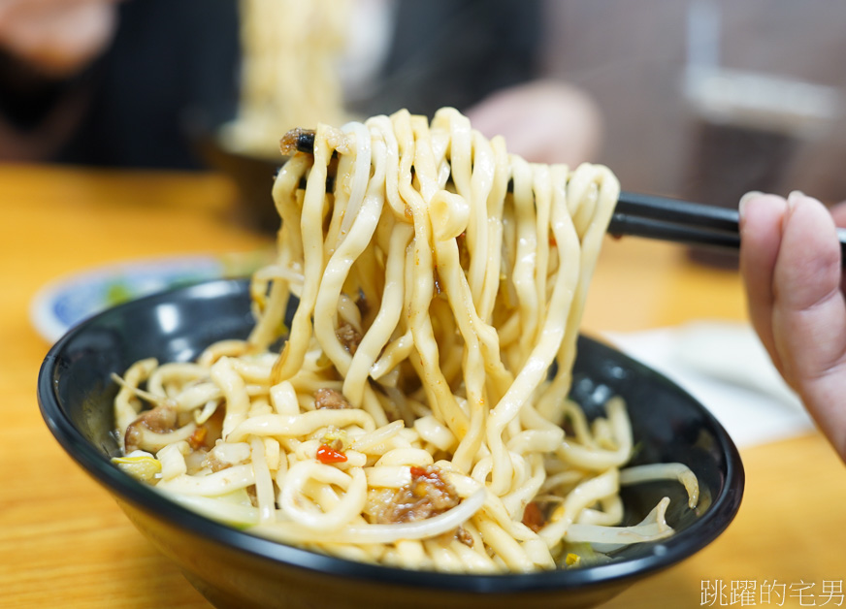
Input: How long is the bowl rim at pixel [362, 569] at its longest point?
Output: 14.7cm
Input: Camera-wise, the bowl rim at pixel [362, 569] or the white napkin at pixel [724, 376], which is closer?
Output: the bowl rim
